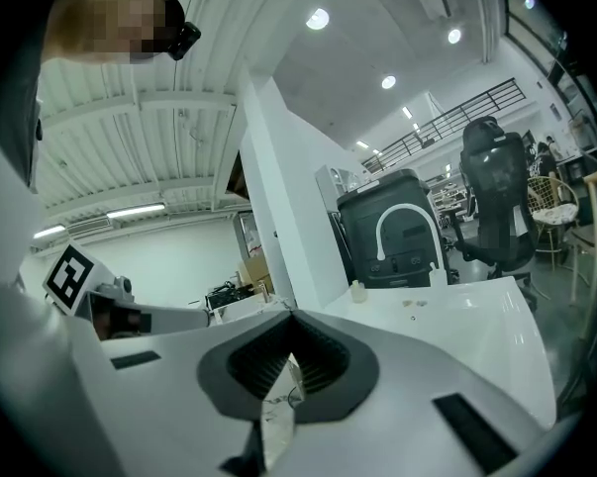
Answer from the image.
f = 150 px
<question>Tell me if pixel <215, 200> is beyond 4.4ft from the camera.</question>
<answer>yes</answer>
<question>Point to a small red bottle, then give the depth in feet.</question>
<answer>This photo doesn't show any small red bottle.</answer>
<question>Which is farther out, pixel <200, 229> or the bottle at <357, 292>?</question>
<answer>pixel <200, 229></answer>
